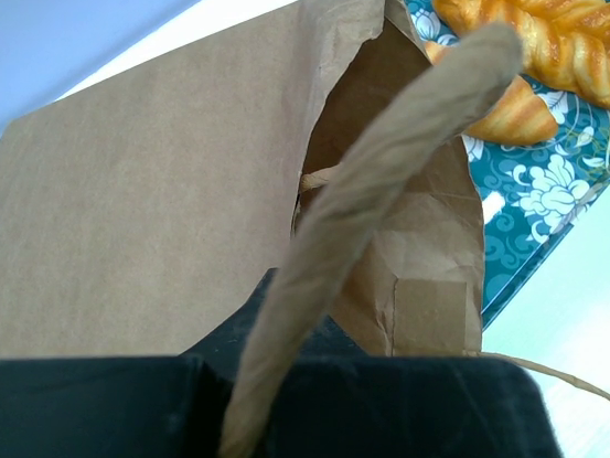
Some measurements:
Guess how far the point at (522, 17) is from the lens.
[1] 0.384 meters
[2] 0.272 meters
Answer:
[1]
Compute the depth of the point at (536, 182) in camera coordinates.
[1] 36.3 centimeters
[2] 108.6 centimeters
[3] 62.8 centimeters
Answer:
[1]
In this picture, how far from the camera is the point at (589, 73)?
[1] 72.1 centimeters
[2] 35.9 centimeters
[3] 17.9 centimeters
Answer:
[2]
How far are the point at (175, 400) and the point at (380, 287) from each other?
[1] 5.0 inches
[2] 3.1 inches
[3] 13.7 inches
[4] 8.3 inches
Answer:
[4]
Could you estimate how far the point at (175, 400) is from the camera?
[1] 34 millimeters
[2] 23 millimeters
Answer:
[1]
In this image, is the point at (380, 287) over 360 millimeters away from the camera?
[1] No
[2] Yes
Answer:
[1]
